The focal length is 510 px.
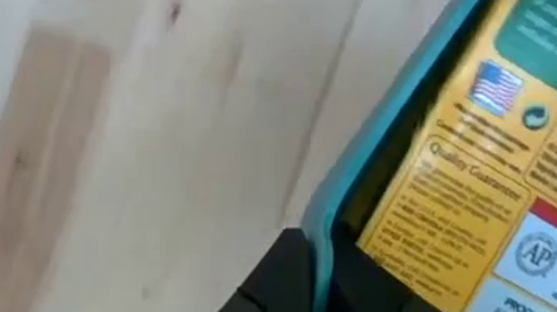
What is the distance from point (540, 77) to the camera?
0.370 feet

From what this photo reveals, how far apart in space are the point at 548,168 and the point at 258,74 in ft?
0.469

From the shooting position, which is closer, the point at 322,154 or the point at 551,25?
the point at 551,25

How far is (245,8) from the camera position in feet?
0.751

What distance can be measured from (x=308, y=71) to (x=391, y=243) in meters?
0.142

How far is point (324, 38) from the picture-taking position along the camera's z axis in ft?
0.775

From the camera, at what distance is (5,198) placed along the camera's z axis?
0.216 metres

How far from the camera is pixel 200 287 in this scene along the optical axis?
0.766 feet

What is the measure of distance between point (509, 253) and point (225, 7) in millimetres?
163

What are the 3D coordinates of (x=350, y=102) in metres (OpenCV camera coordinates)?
(0.033, -0.025, 0.241)

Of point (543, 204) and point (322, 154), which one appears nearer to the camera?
point (543, 204)

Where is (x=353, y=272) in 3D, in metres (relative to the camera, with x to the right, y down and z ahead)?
(0.012, 0.019, 0.082)

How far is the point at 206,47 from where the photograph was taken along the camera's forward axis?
0.227 meters

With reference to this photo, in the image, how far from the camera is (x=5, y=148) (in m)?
0.215

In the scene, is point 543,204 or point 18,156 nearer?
point 543,204

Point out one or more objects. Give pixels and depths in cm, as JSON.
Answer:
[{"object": "yellow-and-green crayon box", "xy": [543, 192], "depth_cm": 11.2}]

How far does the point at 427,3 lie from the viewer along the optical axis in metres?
0.244

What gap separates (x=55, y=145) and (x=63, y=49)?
4.1 centimetres
